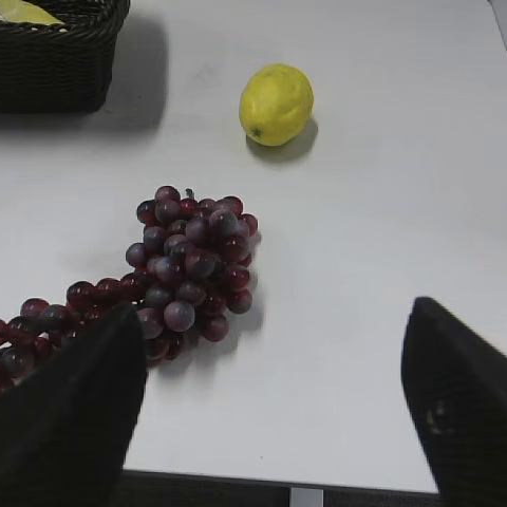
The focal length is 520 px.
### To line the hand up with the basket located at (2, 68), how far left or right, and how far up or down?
left by 0.208m, up by 0.023m

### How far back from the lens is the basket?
0.406m

